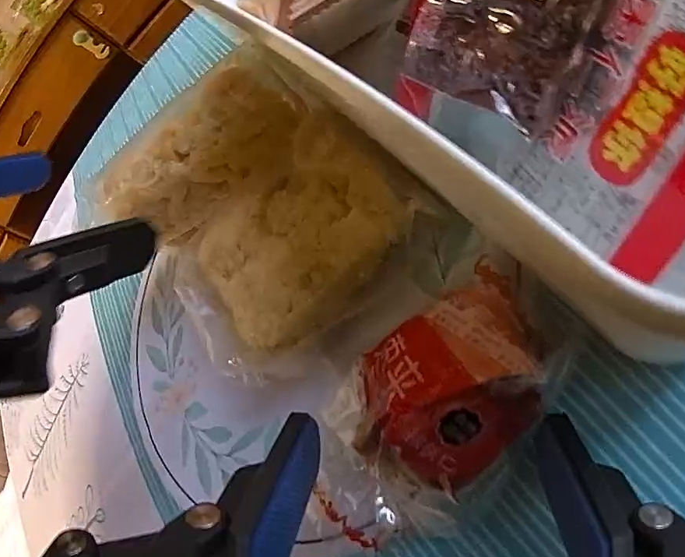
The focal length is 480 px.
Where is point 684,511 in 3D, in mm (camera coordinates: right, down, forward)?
(86, 61, 89)

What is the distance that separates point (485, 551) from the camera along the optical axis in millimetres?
115

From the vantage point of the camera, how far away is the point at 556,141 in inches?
3.46

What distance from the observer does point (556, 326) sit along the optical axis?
0.12 metres

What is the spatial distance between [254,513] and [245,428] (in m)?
0.10

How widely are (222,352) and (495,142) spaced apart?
0.469ft

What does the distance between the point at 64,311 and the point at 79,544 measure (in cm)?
28.6

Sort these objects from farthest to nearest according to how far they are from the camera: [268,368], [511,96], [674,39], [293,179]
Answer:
[268,368] > [293,179] > [511,96] > [674,39]

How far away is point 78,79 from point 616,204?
1.03m

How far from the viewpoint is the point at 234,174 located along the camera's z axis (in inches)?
6.78

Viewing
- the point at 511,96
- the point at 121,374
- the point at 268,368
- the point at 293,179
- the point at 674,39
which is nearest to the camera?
the point at 674,39

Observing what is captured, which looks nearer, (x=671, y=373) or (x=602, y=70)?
(x=602, y=70)

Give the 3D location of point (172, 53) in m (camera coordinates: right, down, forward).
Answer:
(-0.147, -0.183, 0.344)

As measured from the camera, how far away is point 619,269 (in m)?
0.08

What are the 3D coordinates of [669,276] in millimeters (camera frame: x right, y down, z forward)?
(63, -1, 77)

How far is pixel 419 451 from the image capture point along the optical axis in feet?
0.35

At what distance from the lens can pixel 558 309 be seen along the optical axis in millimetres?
125

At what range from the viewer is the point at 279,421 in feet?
0.55

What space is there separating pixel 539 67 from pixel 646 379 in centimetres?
8.5

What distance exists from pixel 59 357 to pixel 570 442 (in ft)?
1.07

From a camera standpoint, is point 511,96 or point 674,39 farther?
point 511,96

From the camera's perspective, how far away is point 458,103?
10.4 centimetres

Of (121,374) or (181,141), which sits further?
(121,374)
